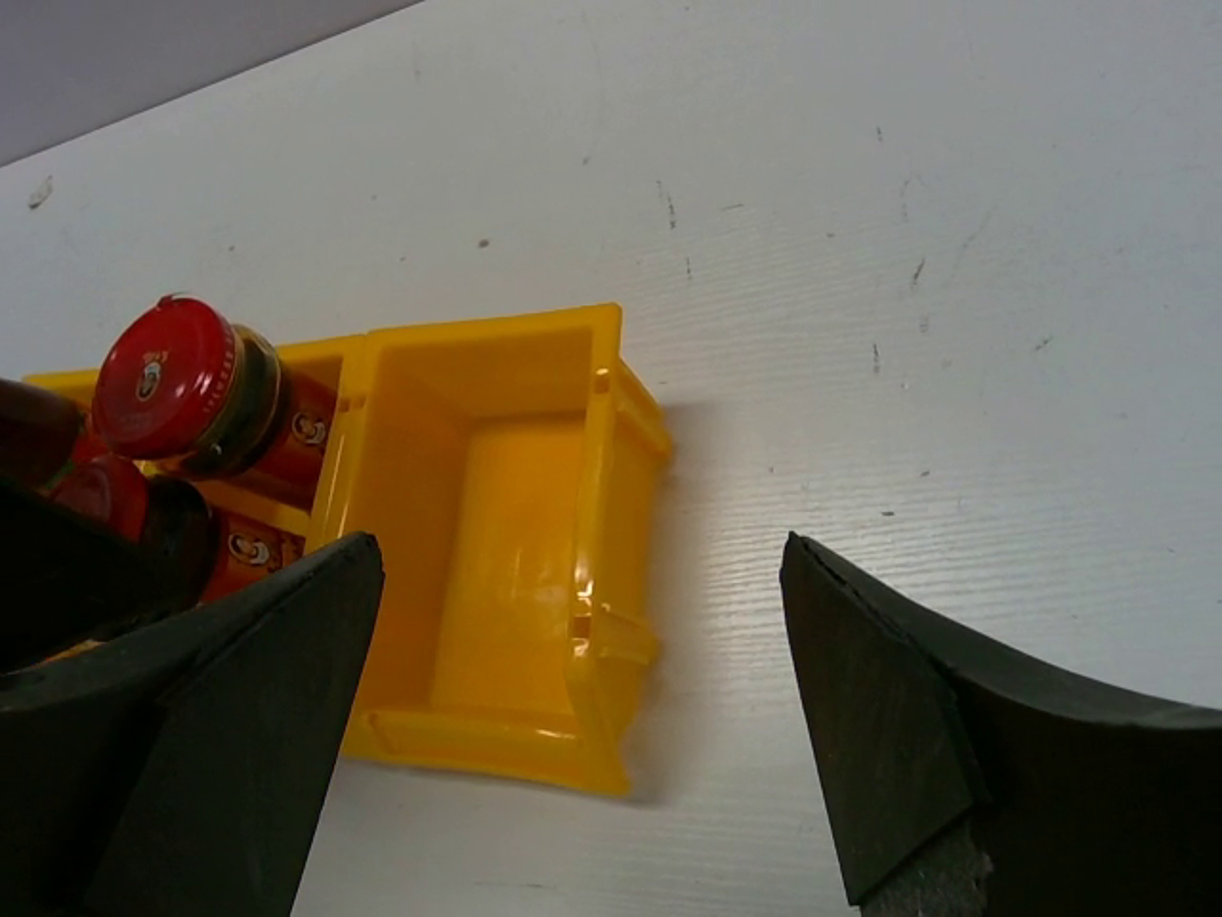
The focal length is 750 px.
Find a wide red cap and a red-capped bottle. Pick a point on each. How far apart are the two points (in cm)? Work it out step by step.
Wide red cap: at (167, 371), depth ~ 27.8 cm
Red-capped bottle: at (197, 396), depth ~ 27.1 cm
Gap across the image ~ 1.8 cm
Depth gap = 27.8 - 27.1 = 0.7 cm
Straight-line distance = sqrt(gap across the image**2 + depth gap**2) = sqrt(1.8**2 + 0.7**2) = 1.9 cm
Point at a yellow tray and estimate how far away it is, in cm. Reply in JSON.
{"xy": [499, 447], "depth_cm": 37.6}
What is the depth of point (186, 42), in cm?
55.8
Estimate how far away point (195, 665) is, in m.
0.08
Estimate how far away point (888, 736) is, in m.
0.09
